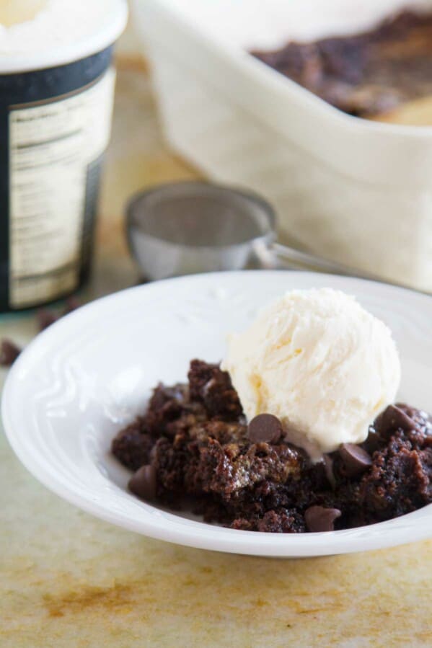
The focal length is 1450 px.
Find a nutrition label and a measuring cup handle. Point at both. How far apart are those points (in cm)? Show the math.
Nutrition label: at (54, 188), depth ≈ 56.2 cm
Measuring cup handle: at (316, 263), depth ≈ 58.2 cm
Gap across the image ≈ 10.7 cm
Depth gap = 58.2 - 56.2 = 2.0 cm
Distance = √(gap across the image² + depth gap²) = √(10.7² + 2.0²) = 10.9 cm
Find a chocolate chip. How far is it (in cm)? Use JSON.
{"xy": [394, 421], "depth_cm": 46.5}
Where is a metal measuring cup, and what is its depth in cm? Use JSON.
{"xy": [211, 233], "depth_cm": 61.8}
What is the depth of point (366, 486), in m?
0.45
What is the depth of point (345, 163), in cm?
57.6
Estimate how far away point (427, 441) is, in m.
0.47
